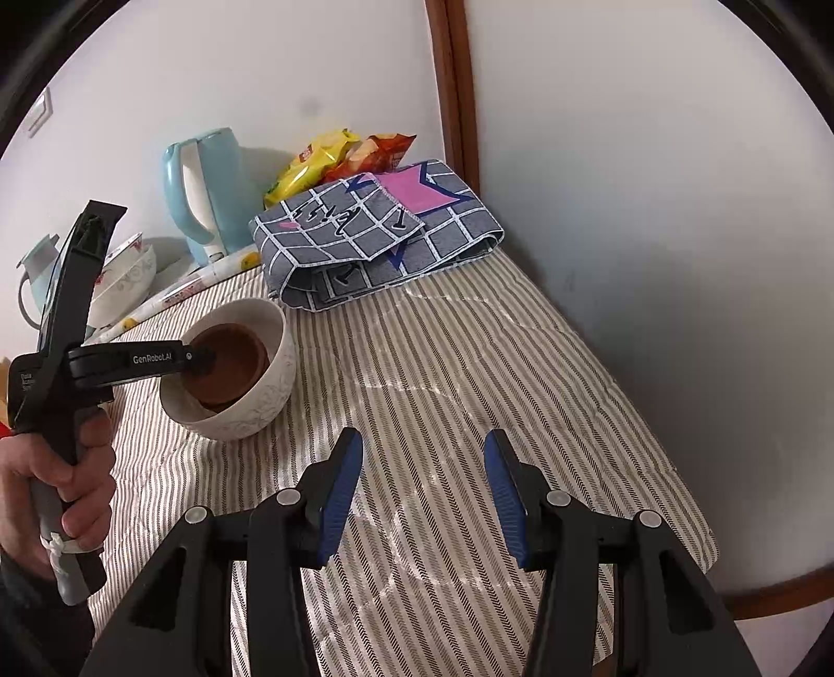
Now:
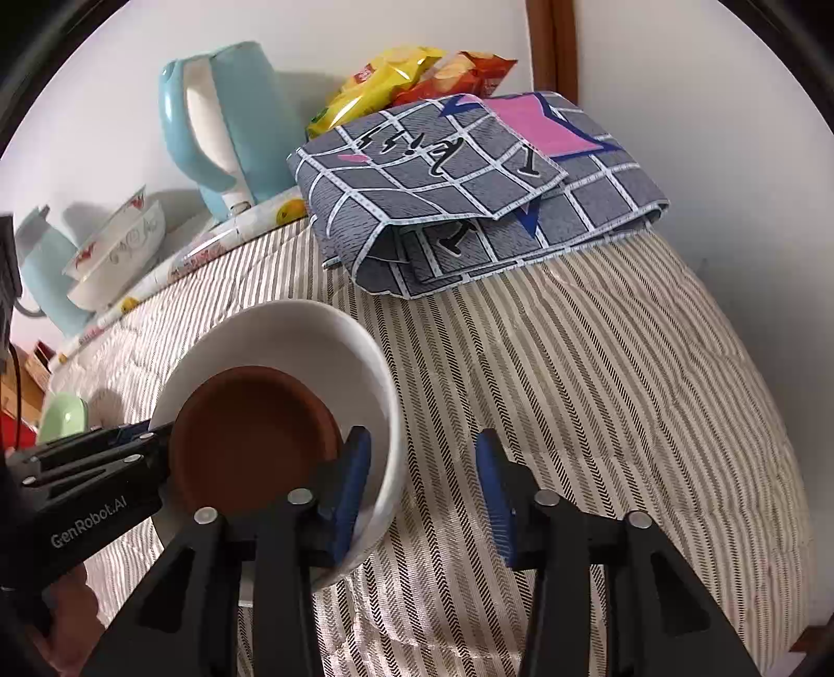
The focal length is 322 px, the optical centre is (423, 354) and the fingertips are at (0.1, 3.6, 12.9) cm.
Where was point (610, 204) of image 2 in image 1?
[454, 240]
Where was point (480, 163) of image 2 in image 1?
[368, 223]
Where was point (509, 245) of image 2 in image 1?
[381, 276]
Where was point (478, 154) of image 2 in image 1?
[368, 217]
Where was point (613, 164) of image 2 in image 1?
[462, 211]
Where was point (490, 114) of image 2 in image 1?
[378, 188]
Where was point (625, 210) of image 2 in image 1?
[463, 243]
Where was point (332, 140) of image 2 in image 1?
[278, 212]
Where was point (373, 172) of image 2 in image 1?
[299, 235]
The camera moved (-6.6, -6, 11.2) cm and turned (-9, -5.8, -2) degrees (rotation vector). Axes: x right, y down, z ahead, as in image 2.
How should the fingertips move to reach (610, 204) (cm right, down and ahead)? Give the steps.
In image 1: (454, 240)
Lens distortion: too large to triangulate
Estimated depth ≈ 18.4 cm
Right of the camera ≈ 13.4 cm
Down from the camera ≈ -10.8 cm
From the fingertips = (right, down, depth) − fingertips = (13.4, -10.8, 18.4) − (0.1, 3.6, 12.9) = (13.3, -14.4, 5.5) cm
Between the fingers? no
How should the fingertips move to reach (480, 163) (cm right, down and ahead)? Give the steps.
In image 1: (368, 223)
Lens distortion: too large to triangulate
Estimated depth ≈ 20.8 cm
Right of the camera ≈ 4.3 cm
Down from the camera ≈ -14.4 cm
From the fingertips = (right, down, depth) − fingertips = (4.3, -14.4, 20.8) − (0.1, 3.6, 12.9) = (4.2, -18.0, 7.9) cm
Between the fingers? no
